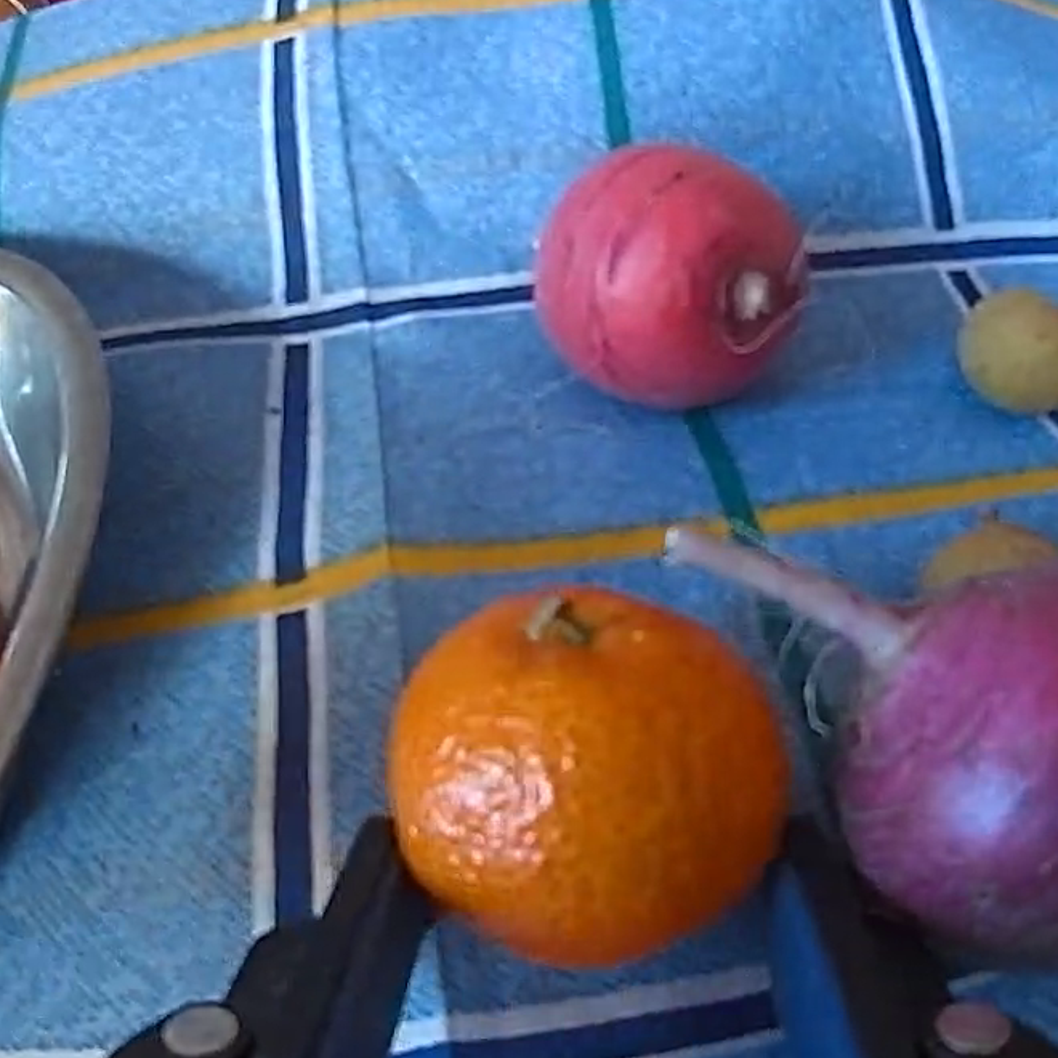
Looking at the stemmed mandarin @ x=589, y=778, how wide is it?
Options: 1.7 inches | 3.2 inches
1.7 inches

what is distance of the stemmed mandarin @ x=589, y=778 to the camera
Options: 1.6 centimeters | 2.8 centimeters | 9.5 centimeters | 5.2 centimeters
9.5 centimeters

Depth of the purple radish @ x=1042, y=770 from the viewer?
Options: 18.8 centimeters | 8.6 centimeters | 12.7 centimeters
8.6 centimeters

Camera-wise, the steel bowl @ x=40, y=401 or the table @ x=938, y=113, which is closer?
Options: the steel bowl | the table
the steel bowl

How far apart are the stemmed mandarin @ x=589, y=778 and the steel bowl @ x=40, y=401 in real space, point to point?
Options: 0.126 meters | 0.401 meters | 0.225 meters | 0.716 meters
0.126 meters

